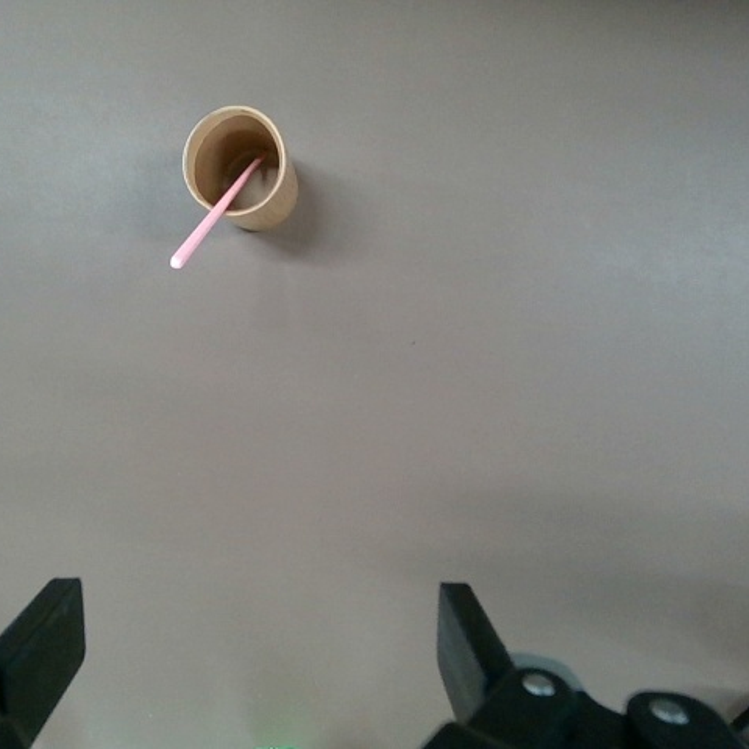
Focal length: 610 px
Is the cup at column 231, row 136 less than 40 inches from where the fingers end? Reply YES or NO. YES
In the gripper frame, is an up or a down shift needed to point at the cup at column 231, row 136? up
